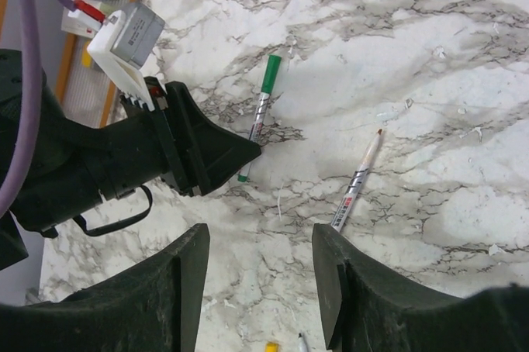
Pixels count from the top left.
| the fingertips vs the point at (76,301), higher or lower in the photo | higher |
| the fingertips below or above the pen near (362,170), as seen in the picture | below |
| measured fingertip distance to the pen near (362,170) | 0.176 meters |
